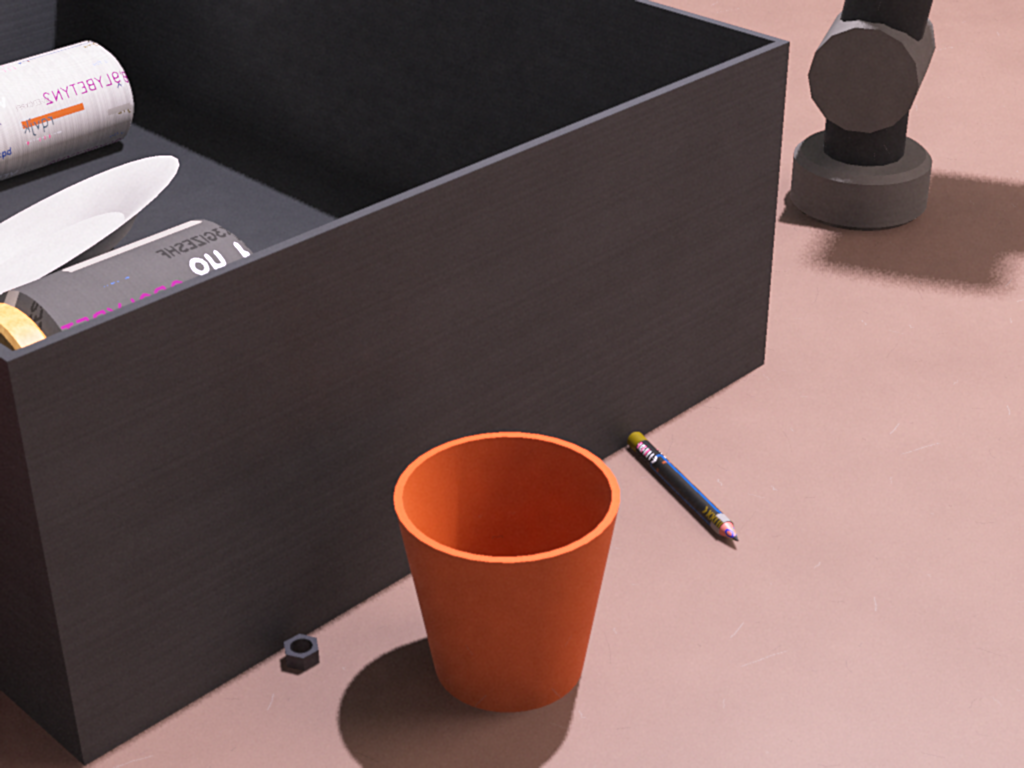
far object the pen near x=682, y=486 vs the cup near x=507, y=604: the pen
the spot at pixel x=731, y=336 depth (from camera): 32.1 inches
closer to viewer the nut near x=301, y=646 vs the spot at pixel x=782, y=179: the nut near x=301, y=646
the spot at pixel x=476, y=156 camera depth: 37.0 inches
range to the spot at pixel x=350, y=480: 25.7 inches
